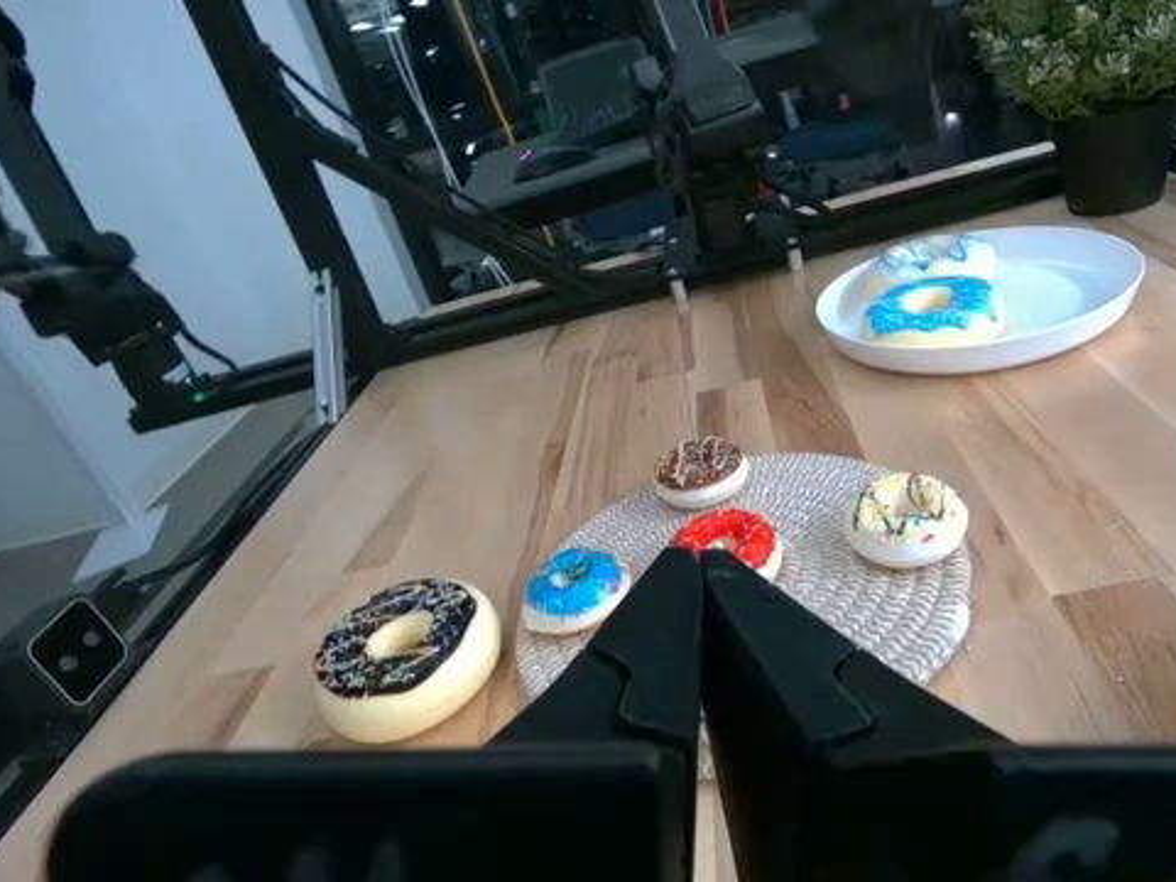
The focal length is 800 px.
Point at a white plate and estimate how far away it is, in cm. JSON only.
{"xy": [1069, 270], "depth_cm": 51.6}
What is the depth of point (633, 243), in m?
0.84
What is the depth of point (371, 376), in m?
0.77
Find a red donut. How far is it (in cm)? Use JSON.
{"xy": [738, 530], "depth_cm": 33.6}
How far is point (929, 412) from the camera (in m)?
0.43
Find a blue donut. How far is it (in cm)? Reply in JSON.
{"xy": [890, 317], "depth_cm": 47.7}
